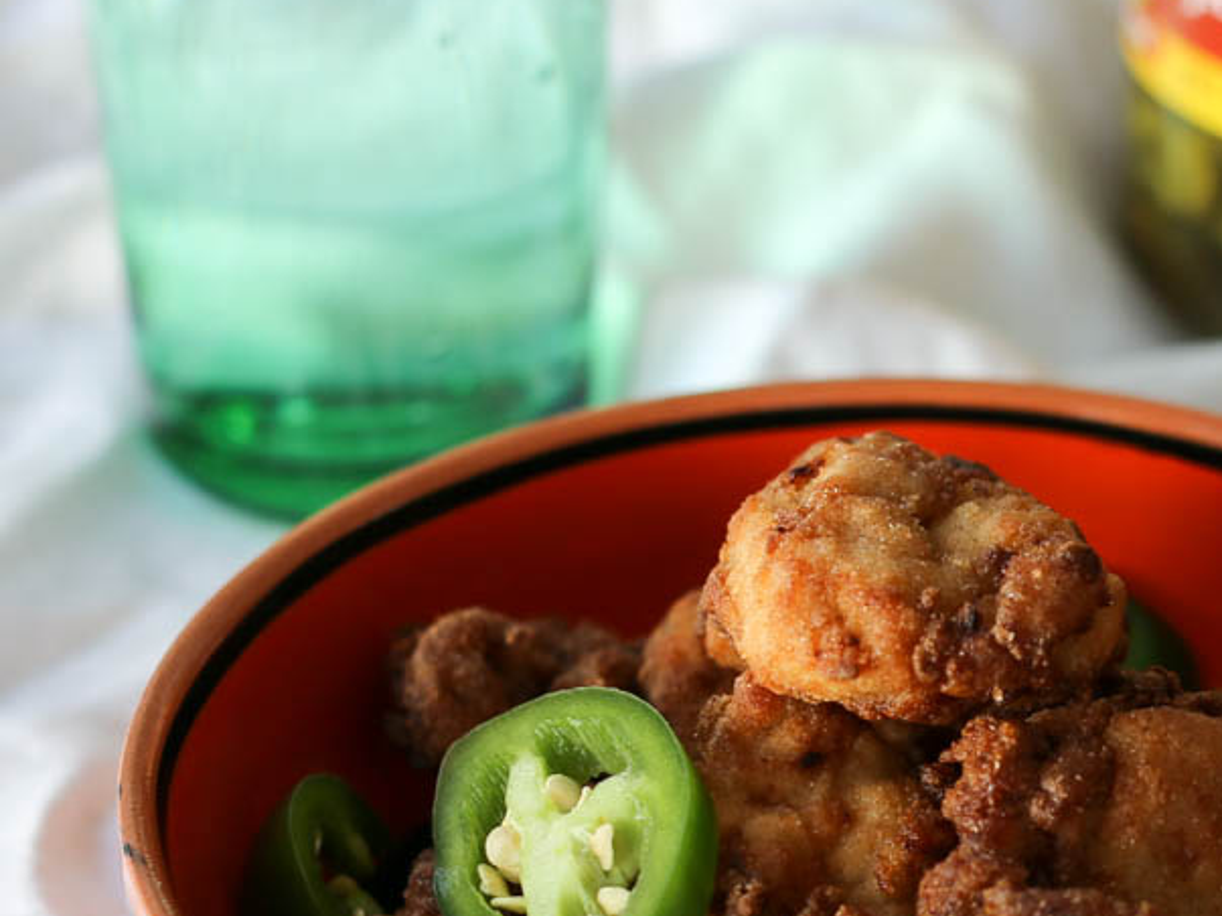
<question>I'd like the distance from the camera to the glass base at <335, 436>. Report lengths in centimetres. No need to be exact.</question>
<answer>approximately 55 cm</answer>
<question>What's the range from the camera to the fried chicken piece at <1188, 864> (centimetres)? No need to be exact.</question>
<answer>approximately 38 cm</answer>
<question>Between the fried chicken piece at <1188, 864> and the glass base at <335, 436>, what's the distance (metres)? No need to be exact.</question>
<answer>approximately 0.21 m</answer>
